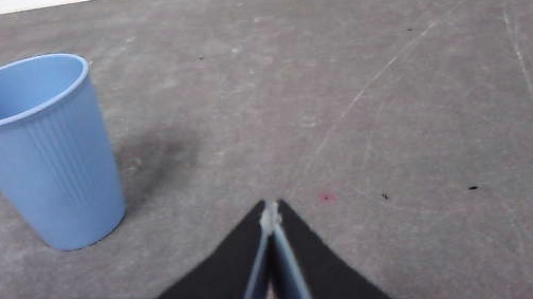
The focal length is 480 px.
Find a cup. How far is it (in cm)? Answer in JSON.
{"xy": [26, 120], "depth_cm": 24.2}
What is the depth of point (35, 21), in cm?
73.4
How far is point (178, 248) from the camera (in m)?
0.29
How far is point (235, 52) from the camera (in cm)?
51.8
